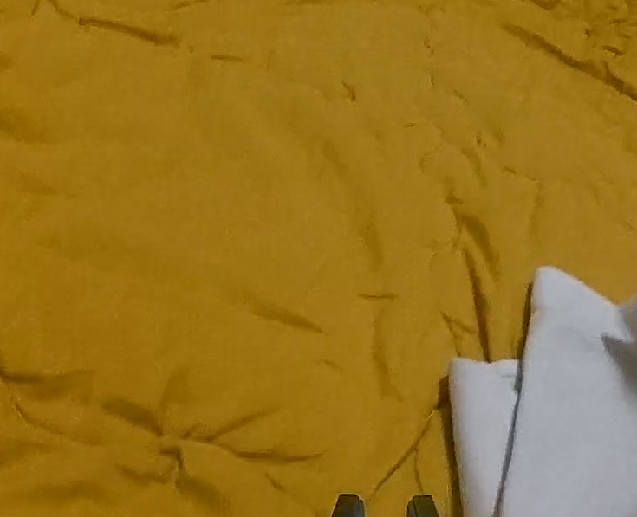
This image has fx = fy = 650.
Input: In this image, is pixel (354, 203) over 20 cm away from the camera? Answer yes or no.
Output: yes
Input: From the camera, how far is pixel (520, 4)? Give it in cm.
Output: 95.8 cm
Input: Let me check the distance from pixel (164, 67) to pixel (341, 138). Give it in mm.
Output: 132 mm
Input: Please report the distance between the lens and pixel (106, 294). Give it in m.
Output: 0.251 m
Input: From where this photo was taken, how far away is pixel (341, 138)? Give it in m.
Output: 0.409 m
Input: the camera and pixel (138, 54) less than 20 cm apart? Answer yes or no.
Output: no
